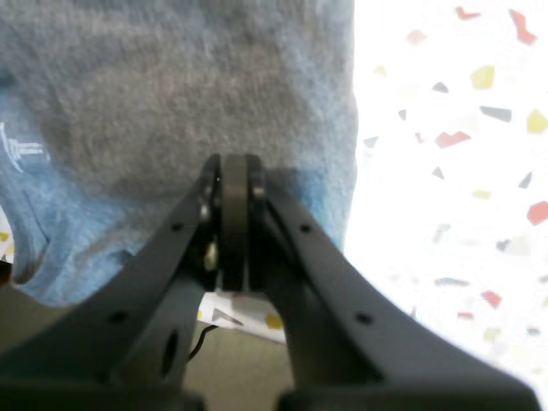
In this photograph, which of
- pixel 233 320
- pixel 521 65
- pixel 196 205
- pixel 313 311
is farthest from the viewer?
pixel 233 320

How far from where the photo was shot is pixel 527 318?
8.23 inches

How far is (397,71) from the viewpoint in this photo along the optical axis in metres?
0.177

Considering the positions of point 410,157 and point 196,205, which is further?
point 410,157

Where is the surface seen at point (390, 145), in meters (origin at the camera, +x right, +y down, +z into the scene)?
(0.066, -0.035, 0.189)

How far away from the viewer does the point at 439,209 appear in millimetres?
196

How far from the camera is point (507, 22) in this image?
16.6 cm

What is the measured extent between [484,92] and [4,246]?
35.6 cm

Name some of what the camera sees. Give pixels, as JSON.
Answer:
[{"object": "t-shirt", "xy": [158, 85]}]

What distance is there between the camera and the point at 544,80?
171mm

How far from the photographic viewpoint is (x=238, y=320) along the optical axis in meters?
0.230

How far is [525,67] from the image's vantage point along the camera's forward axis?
0.171 meters

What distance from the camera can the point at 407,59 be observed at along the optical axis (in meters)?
0.175

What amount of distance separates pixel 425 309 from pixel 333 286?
17.9 centimetres

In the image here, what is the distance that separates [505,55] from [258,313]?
20.7 centimetres

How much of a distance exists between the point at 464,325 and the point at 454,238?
61 millimetres

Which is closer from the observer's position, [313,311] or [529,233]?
[313,311]

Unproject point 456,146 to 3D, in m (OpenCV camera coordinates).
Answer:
(0.100, -0.033, 0.185)
